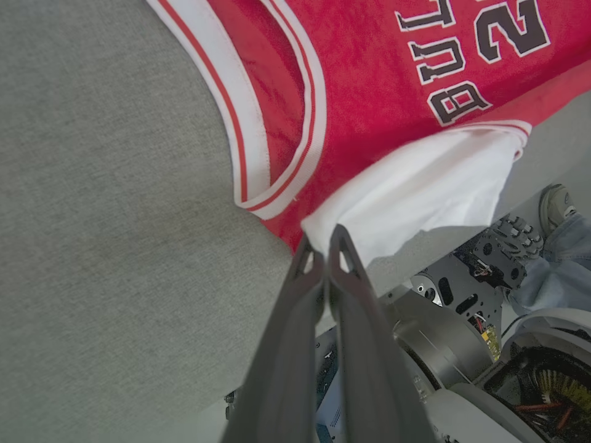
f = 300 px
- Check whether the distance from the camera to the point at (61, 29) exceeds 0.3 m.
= No
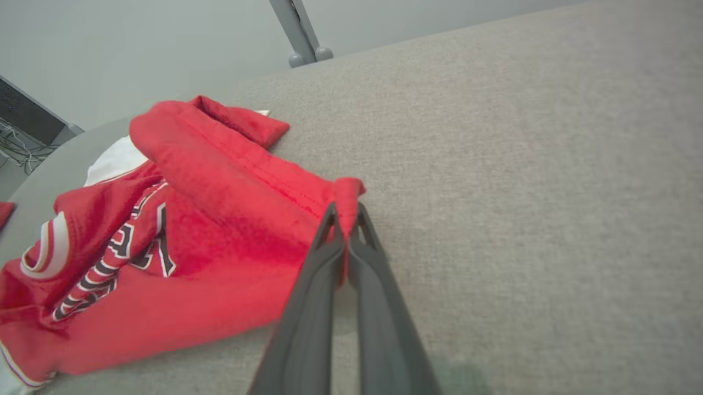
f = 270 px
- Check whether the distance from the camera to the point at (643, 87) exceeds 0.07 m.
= Yes
